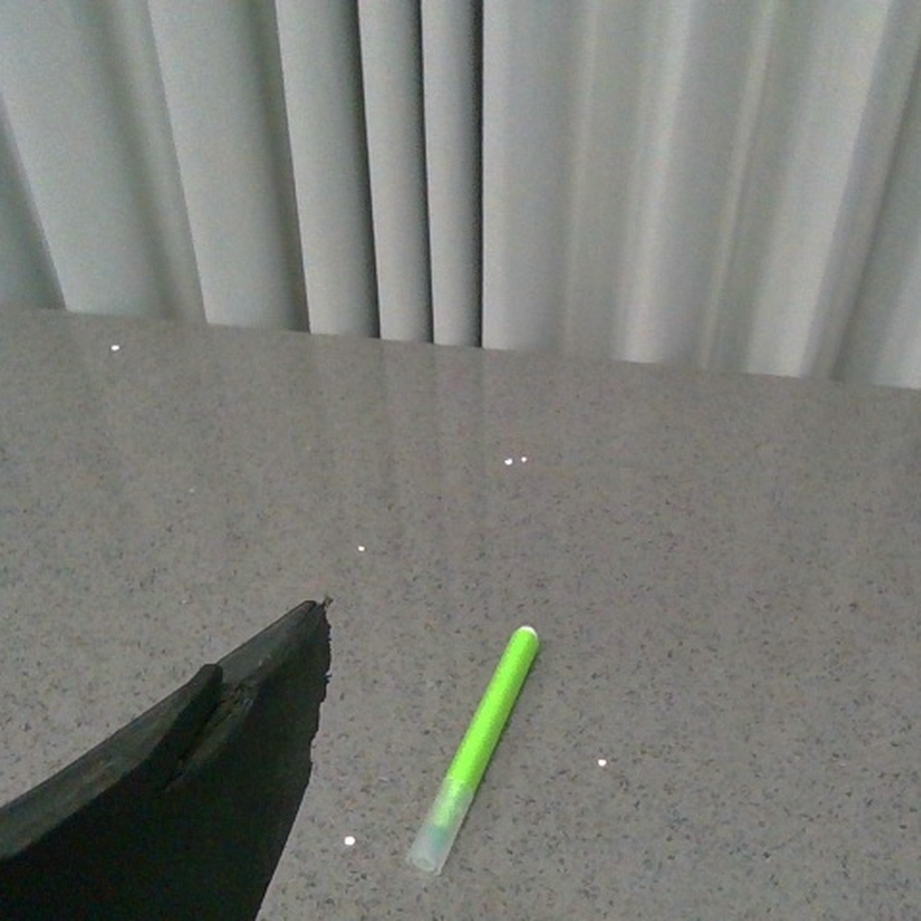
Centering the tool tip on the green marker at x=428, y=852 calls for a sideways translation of 7 cm to the left.
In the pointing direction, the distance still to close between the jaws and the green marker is 11 cm.
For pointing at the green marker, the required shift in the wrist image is down.
